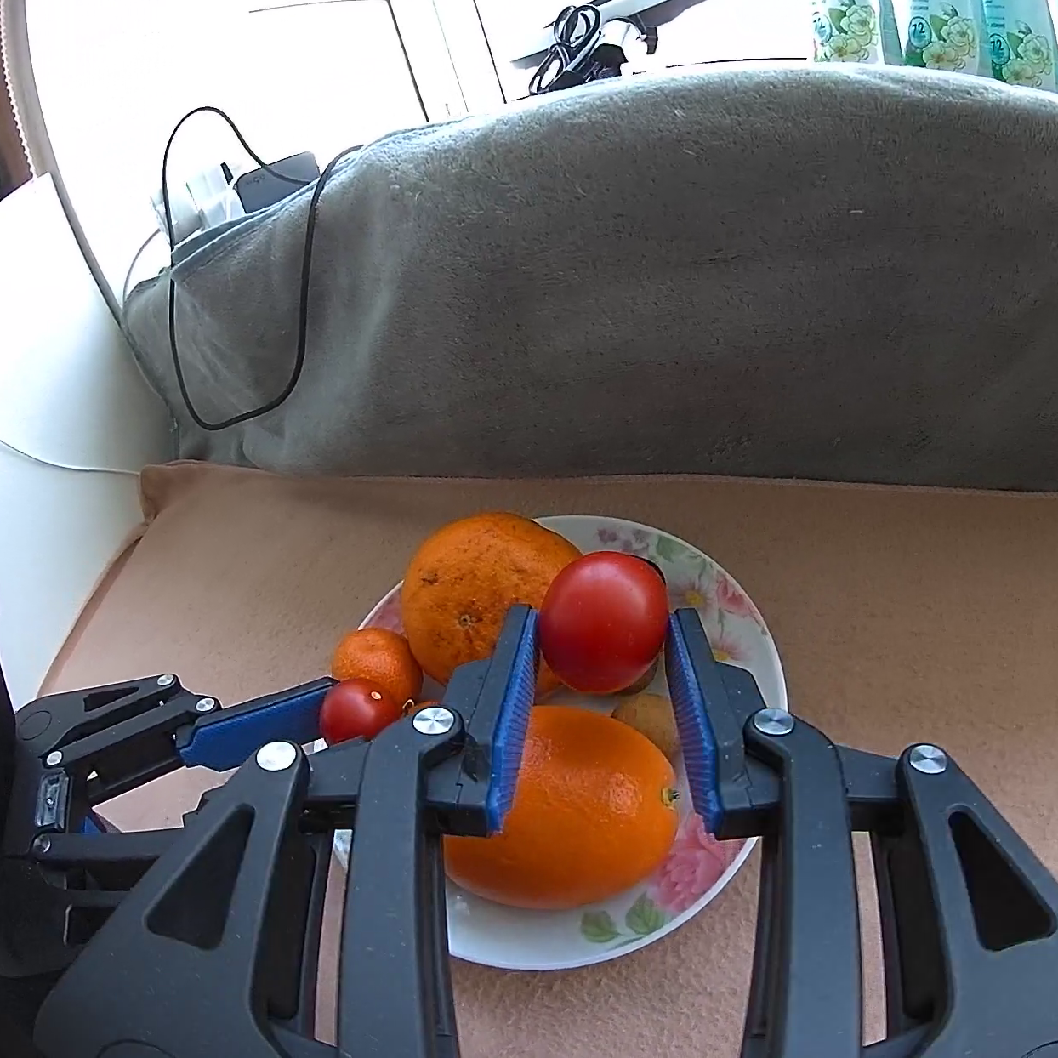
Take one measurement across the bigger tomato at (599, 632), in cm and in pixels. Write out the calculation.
Physical size ≈ 3.3 cm
Endpoints: (586, 692), (618, 552)
Apparent size = √((618 - 586)² + (692 - 552)²) = 144 px
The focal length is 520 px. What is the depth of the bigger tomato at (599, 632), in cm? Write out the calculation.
Depth = focal length × physical size / apparent size = 520 × 3.3 / 144 = 11.9 cm
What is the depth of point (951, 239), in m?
0.13
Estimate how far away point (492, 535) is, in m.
0.18
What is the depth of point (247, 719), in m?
0.12
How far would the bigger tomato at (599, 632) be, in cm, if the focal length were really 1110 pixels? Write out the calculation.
Depth = focal length × physical size / apparent size = 1110 × 3.3 / 144 = 25.4 cm
